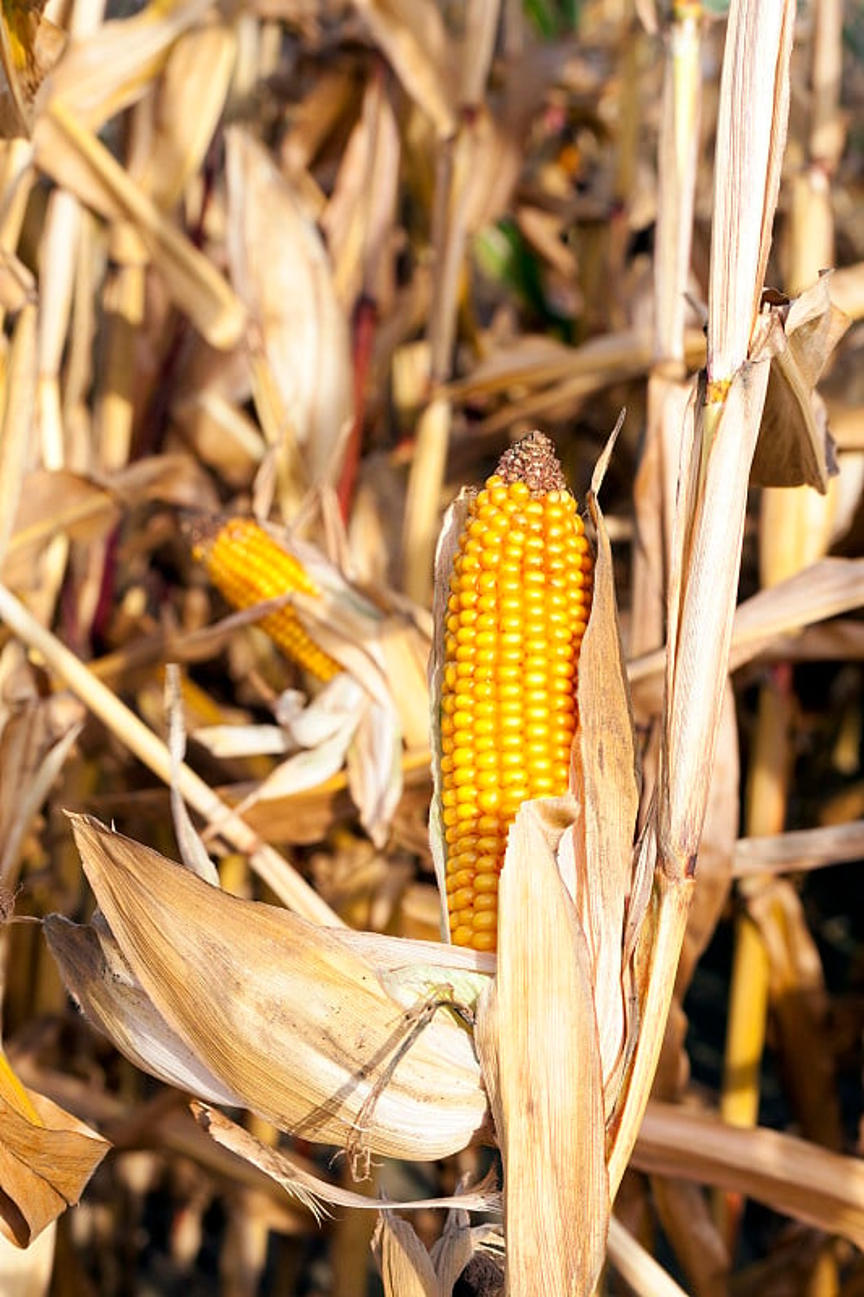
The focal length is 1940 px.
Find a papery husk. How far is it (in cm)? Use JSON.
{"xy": [603, 809], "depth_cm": 63.2}
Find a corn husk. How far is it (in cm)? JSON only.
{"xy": [276, 1009], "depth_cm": 61.5}
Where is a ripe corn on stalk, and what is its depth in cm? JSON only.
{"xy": [509, 672], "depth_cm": 65.2}
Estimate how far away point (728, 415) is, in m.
0.619
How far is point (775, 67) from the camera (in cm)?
62.1
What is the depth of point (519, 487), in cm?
65.5
